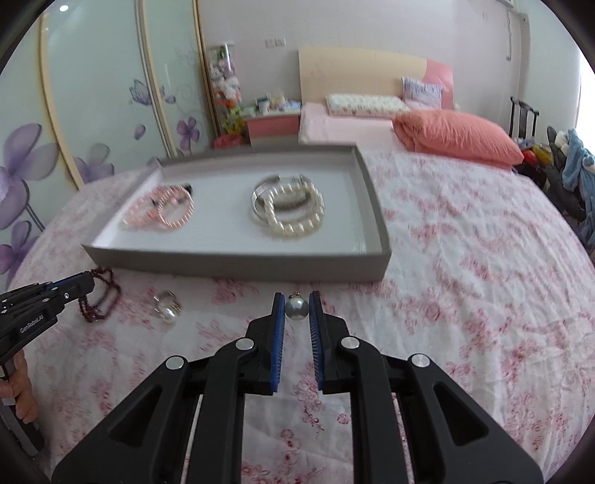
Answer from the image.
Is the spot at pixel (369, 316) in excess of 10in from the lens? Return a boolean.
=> False
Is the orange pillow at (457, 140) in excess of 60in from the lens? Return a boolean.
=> False
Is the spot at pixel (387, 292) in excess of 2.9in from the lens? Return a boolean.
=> True
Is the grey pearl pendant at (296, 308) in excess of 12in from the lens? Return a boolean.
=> False
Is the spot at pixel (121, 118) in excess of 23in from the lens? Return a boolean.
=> True
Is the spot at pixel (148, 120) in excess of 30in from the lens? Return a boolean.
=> True
